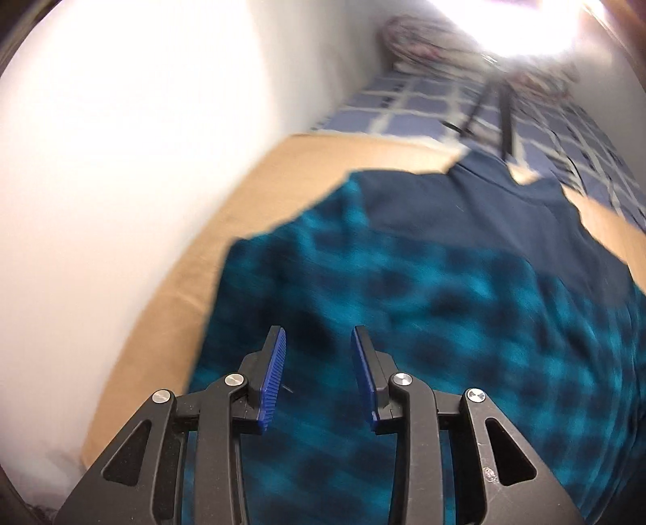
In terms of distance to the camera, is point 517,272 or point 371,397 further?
point 517,272

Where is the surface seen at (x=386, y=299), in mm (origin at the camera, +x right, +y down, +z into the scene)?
(65, 28, 219)

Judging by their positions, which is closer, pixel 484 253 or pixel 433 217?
pixel 484 253

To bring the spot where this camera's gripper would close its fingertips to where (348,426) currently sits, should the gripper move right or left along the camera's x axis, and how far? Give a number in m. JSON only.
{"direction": "right", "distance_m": 0.025}

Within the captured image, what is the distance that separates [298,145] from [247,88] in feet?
0.532

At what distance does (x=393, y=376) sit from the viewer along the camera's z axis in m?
0.074

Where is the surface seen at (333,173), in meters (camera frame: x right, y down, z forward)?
(0.029, -0.156, 0.381)

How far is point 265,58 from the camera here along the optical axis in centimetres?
35.4

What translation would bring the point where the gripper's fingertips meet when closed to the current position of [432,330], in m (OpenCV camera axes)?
(0.101, 0.018, 0.066)

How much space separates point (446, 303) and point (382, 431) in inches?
6.85

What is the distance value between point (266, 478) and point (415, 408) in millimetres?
190

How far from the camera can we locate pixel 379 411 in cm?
6.6

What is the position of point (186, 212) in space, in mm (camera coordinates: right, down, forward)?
(-218, -95, 369)

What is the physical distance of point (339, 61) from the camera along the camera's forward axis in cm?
52.7

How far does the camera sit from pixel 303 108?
500 millimetres

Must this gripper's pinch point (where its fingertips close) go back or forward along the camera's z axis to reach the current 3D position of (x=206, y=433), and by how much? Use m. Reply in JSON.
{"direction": "back", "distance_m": 0.079}

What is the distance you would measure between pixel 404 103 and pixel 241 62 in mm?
440

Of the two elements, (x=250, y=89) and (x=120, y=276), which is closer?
(x=120, y=276)

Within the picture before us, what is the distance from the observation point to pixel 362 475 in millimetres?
143

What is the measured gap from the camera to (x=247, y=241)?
0.910 feet

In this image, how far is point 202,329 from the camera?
284 mm

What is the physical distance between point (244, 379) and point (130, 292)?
1.198ft

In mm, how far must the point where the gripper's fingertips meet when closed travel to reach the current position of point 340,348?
83

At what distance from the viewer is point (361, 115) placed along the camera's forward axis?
0.524 metres

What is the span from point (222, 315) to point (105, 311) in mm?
226

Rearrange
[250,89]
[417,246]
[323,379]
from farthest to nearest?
[250,89]
[417,246]
[323,379]

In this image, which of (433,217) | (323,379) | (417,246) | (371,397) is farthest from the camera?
(433,217)
